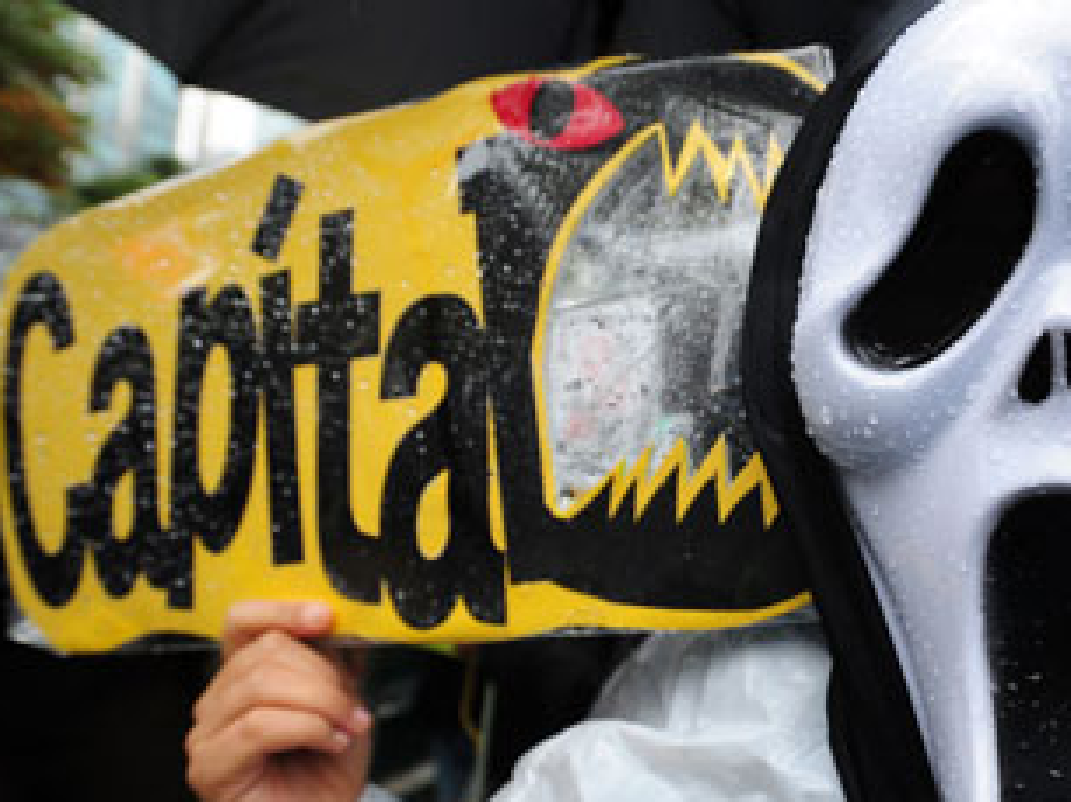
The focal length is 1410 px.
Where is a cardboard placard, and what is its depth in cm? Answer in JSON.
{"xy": [414, 369], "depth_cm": 69.8}
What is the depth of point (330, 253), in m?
0.720
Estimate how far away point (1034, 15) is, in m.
0.516
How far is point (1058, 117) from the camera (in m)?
0.505
